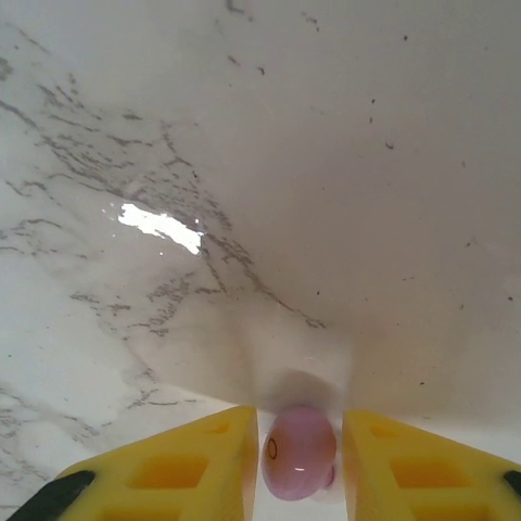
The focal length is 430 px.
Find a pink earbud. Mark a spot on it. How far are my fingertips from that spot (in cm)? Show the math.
Where the fingertips would meet: at (304, 421), depth ~ 9.4 cm
Pink earbud: at (300, 450), depth ~ 8.7 cm
Ahead = object depth - fingertip depth = 8.7 - 9.4 = -0.7 cm
Right of the fingertips ~ -0.1 cm
Down from the fingertips ~ 0.4 cm
Distance = sqrt(ahead**2 + right**2 + down**2) = sqrt((-0.7)**2 + (-0.1)**2 + 0.4**2) = 0.8 cm
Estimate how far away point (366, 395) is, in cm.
9.3
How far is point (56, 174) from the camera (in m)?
0.075
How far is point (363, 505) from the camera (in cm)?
6.7
